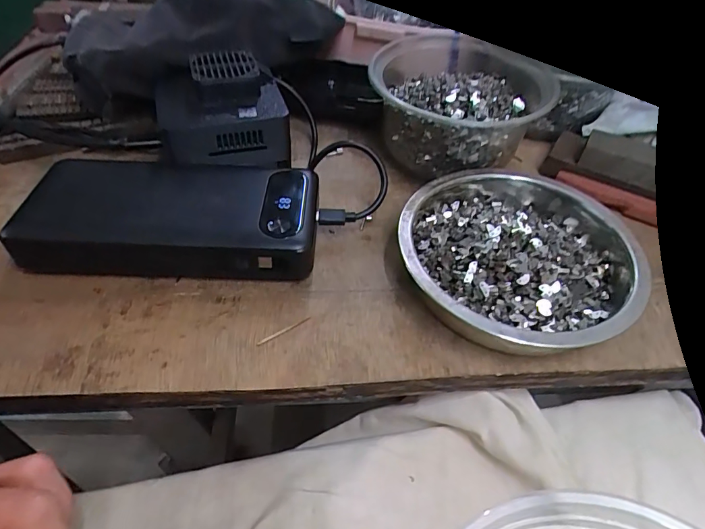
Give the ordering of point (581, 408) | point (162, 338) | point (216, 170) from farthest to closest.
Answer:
point (216, 170)
point (581, 408)
point (162, 338)

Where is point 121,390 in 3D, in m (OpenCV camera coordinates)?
(-0.102, 0.055, 0.200)

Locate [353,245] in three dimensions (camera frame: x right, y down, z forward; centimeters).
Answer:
(0.0, -1.1, 26.7)

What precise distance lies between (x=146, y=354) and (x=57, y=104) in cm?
24.4

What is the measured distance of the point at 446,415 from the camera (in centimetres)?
22.9

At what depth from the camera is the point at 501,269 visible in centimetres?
21.5

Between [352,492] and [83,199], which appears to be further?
[83,199]

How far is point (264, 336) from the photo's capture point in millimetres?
221

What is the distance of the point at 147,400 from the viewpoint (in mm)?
204

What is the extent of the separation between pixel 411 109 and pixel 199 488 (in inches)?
8.89

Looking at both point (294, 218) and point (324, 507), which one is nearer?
point (324, 507)

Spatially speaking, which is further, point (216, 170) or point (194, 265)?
point (216, 170)

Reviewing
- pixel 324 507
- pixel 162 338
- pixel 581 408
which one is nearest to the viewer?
pixel 324 507

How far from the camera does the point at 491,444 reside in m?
0.217

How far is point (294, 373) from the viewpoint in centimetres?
20.8

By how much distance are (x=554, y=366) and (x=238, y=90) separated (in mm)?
234

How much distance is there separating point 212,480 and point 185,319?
7.6cm

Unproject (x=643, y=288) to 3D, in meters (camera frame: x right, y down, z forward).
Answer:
(0.139, 0.012, 0.217)

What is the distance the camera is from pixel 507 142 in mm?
271

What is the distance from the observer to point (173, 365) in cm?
20.8

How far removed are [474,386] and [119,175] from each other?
219mm

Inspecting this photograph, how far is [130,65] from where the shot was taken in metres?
0.297

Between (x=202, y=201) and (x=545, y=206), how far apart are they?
0.203m
